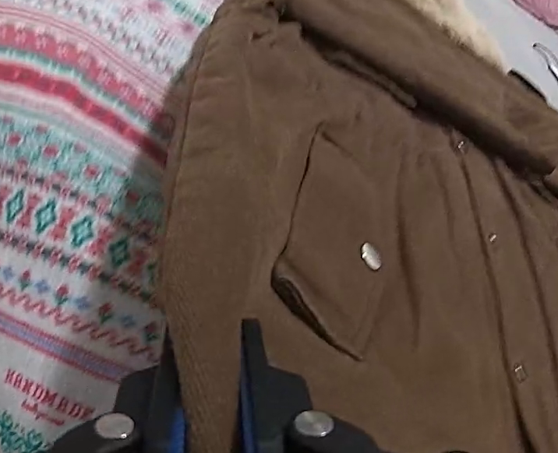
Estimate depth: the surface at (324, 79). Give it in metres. 0.340 m
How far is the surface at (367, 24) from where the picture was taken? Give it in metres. 0.404 m
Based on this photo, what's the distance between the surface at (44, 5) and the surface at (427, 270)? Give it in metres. 0.284 m
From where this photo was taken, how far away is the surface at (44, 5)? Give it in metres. 0.243 m
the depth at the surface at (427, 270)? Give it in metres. 0.279 m
